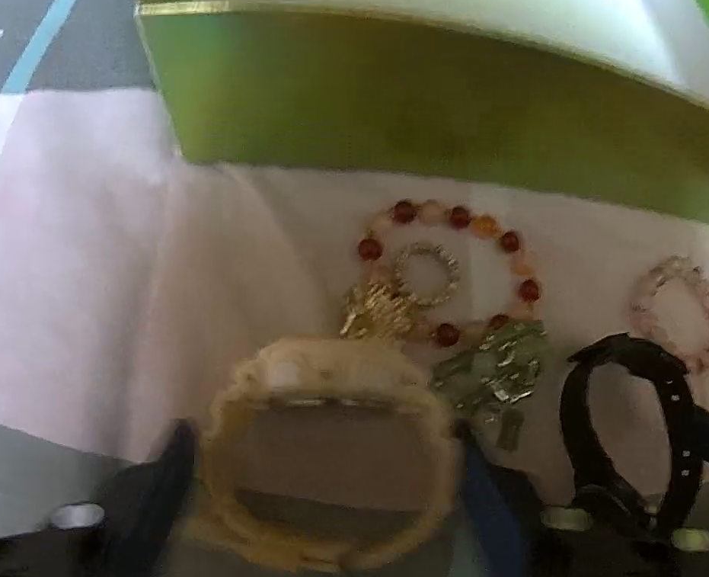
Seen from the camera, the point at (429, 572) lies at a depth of 5.0 inches.
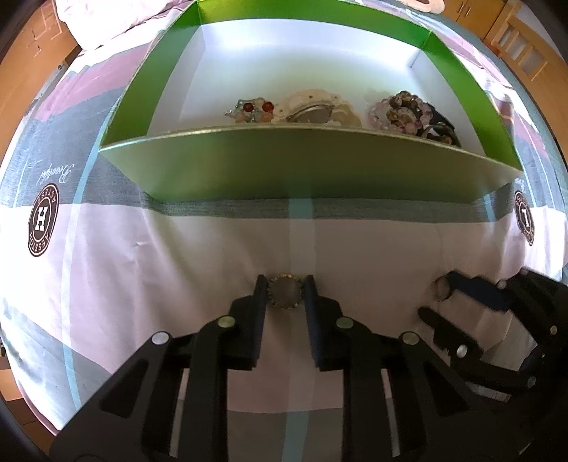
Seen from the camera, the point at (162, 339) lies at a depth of 2.6 inches.
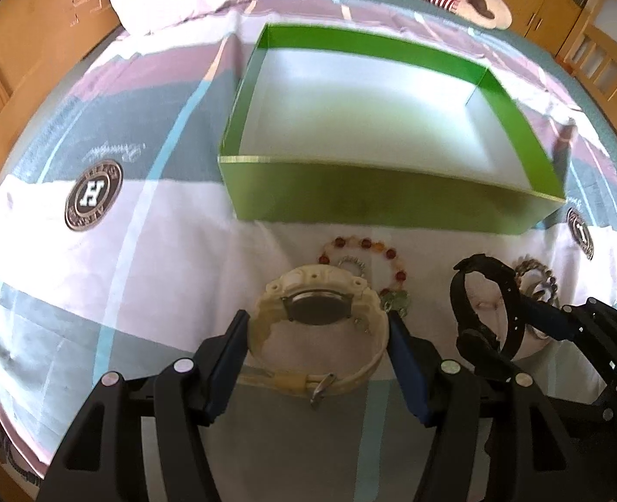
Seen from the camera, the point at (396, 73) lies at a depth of 10.2 inches.
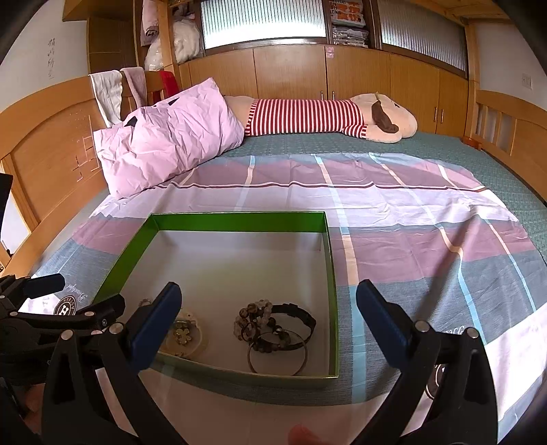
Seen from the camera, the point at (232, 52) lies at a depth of 33.6 inches.
